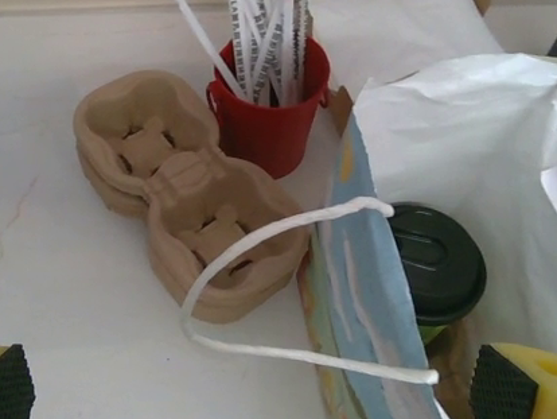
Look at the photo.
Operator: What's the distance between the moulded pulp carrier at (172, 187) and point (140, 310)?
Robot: 11.8 centimetres
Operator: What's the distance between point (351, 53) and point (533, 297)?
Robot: 31.6 centimetres
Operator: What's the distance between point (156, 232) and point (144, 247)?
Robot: 10.2 centimetres
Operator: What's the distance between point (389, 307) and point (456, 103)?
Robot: 13.2 centimetres
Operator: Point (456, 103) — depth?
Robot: 28.5 centimetres
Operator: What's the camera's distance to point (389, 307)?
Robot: 20.8 centimetres
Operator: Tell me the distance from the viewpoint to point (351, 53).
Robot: 54.9 centimetres
